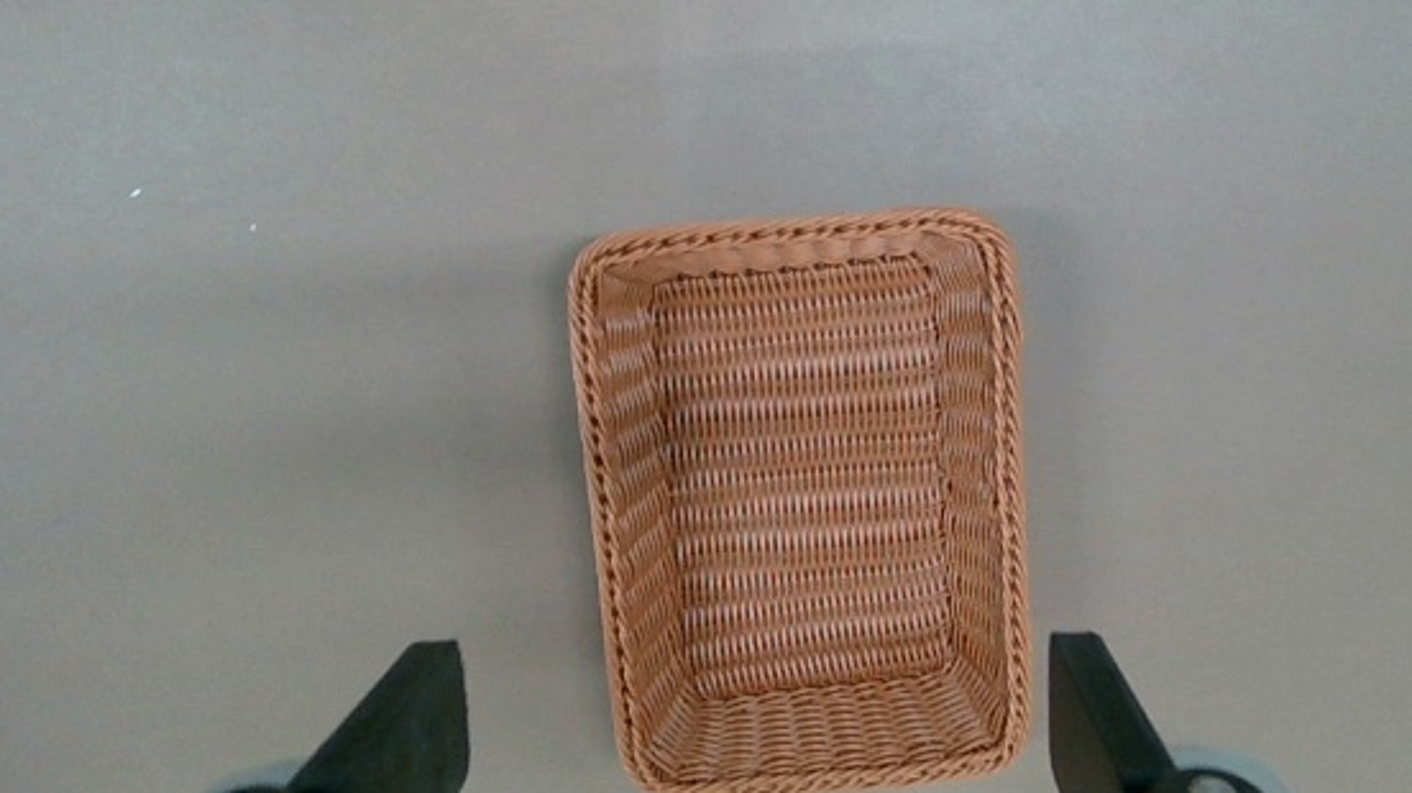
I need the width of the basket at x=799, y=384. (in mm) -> 239 millimetres
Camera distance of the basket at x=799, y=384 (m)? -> 0.603 metres
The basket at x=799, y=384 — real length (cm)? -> 33.6 centimetres
